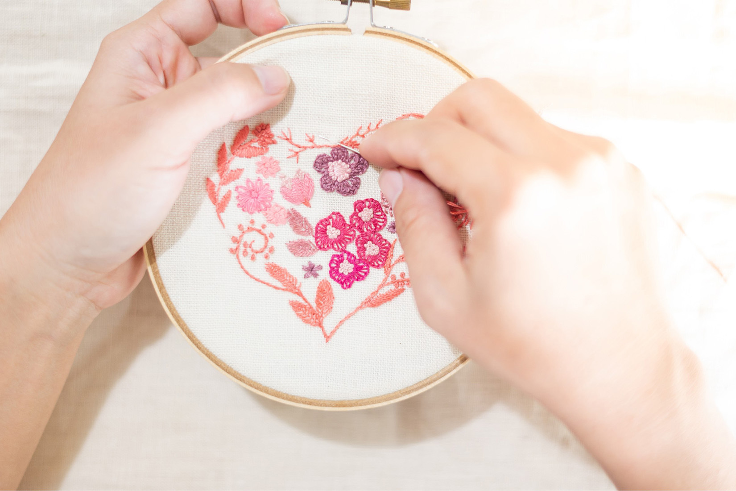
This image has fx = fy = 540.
lens-to-sewing needle distance: 9 in
